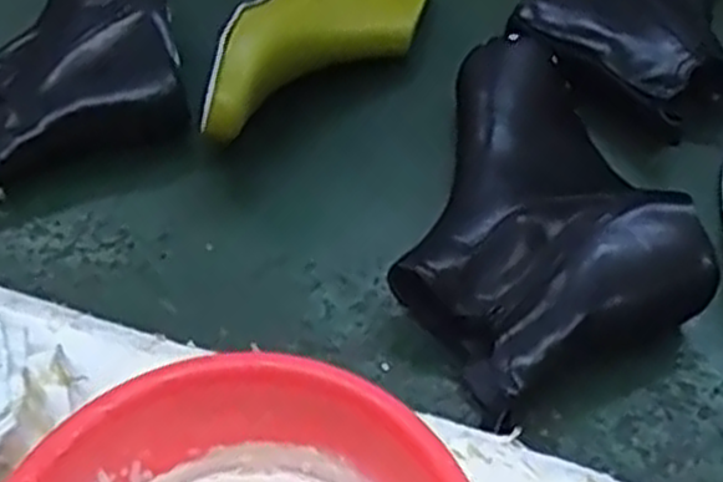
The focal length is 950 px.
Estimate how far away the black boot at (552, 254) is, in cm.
57.3
